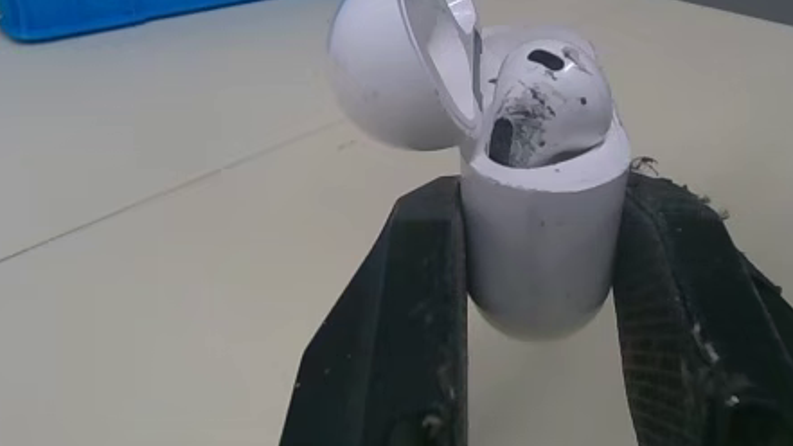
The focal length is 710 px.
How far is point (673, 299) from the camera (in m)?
0.066
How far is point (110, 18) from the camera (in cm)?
46.8
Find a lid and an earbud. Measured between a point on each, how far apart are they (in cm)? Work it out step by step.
Lid: at (405, 36), depth ~ 7.4 cm
Earbud: at (549, 108), depth ~ 7.6 cm
Gap in the image plane ~ 1.7 cm
Depth gap = 7.6 - 7.4 = 0.2 cm
Straight-line distance = sqrt(gap in the image plane**2 + depth gap**2) = sqrt(1.7**2 + 0.2**2) = 1.7 cm
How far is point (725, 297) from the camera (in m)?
0.066
